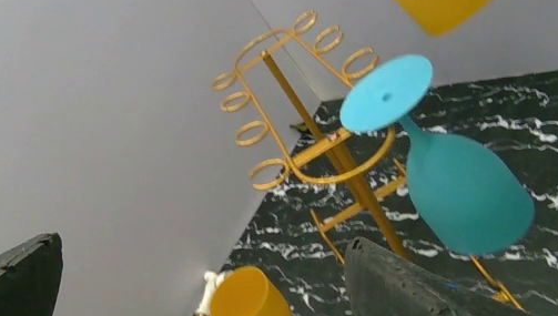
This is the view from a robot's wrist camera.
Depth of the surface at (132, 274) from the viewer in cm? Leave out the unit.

75.1

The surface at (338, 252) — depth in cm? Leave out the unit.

75.4

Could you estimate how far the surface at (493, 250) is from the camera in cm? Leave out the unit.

42.1

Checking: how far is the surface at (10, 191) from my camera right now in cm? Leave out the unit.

61.9

